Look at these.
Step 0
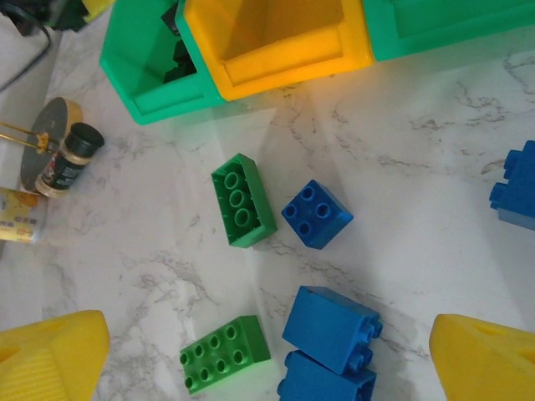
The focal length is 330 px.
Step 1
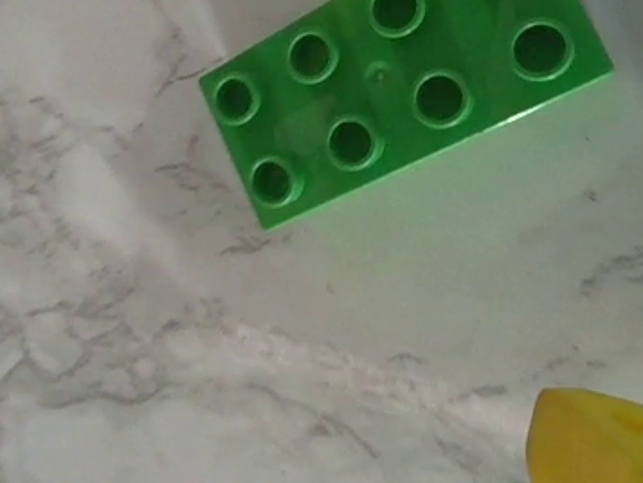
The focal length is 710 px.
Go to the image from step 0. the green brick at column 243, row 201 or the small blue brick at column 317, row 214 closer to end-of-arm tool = small blue brick
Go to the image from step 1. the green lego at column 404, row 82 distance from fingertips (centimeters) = 5.7
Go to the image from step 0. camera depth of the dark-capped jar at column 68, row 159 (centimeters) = 41.1
